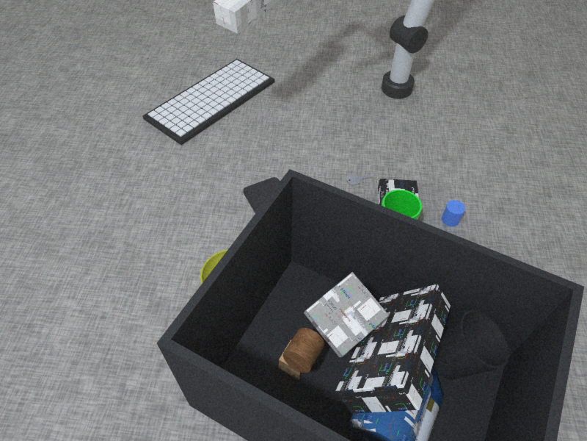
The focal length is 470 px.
**Question:** How far does pixel (318, 311) lie from the point of view of this shot? Answer in inches. Tell me briefly.
**Answer:** 22.9in.

**Question:** depth check: the box near (396, 354) vs the cylinder near (453, 213), which is farther
Tell me briefly.
**Answer:** The cylinder is further away.

**Question:** Taking pixel (366, 346) as the reference, how far behind it is the key near (356, 178) in depth? Answer in inches. Tell me briefly.
**Answer:** My estimate is 15.0in.

**Question:** What is the depth value of pixel (530, 101)? Answer in inches. Tell me briefly.
**Answer:** The depth is 44.3in.

**Question:** the depth at pixel (476, 298)? Answer in inches. Tell me briefly.
**Answer:** It's roughly 25.8in from the lens.

**Question:** Tell me: pixel (439, 336) or pixel (316, 176), which is nearer the camera? Tell me briefly.
**Answer:** Going with pixel (439, 336).

**Question:** Pixel (278, 364) — depth? Answer in inches. Tell me briefly.
**Answer:** Roughly 28.3in from the viewpoint.

**Question:** What's the distance from my viewpoint to the keyboard near (208, 101)? Answer in inches. Tell me briefly.
**Answer:** Close to 42.8in.

